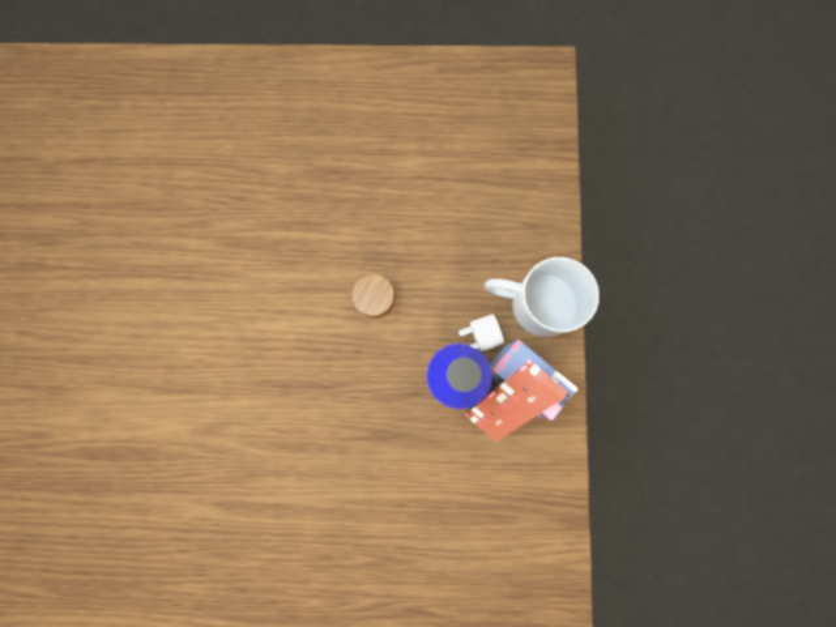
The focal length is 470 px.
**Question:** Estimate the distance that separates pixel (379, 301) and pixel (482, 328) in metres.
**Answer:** About 0.136 m.

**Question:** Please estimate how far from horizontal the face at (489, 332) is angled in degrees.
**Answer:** About 1°.

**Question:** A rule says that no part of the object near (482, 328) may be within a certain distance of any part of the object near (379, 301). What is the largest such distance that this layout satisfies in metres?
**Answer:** About 0.093 m.

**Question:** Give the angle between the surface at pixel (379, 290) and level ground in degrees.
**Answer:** About 0°.

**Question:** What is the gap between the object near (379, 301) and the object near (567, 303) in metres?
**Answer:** About 0.116 m.

